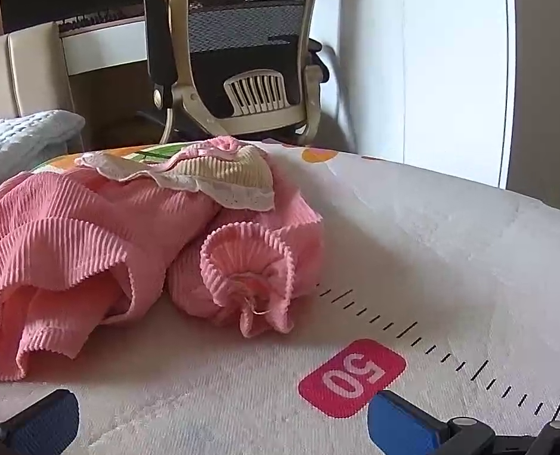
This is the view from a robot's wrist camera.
The camera is separated from point [128, 1] by 170.8 cm.
Point [62, 22] is at a depth of 159.9 cm.
Measured from the camera, the closer of point [540, 241] and point [210, 371] is point [210, 371].
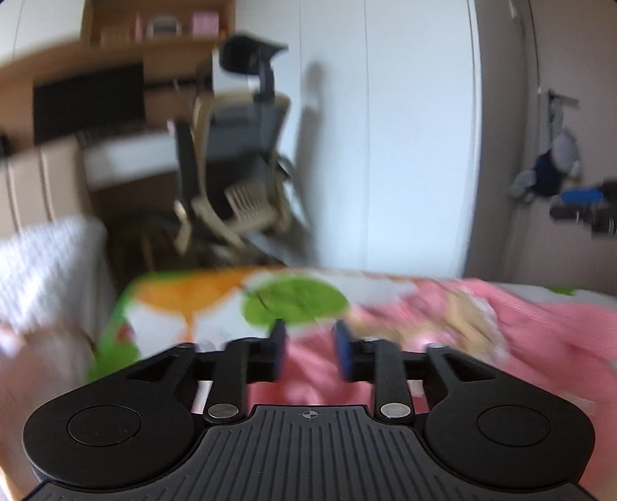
The camera is separated from point [250, 112] by 89.4 cm.
Point [339, 283] is at a depth of 45.7 cm.
Measured from the camera, the closer of point [376, 314] and point [130, 446] is point [130, 446].
